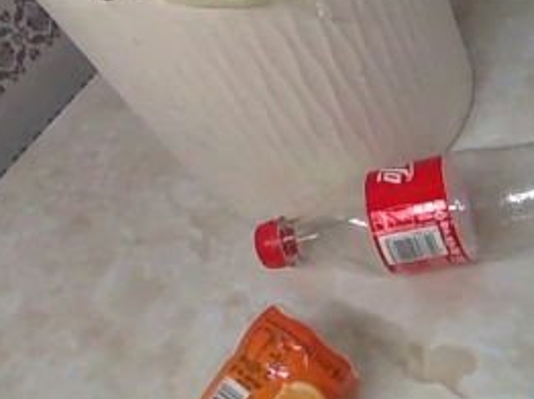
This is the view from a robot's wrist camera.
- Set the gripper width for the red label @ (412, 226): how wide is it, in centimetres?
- 4.3 centimetres
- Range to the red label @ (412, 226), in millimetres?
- 440 millimetres
